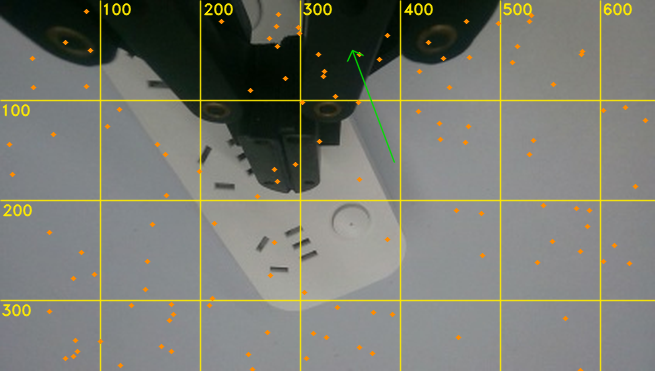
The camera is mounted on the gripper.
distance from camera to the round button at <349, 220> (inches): 5
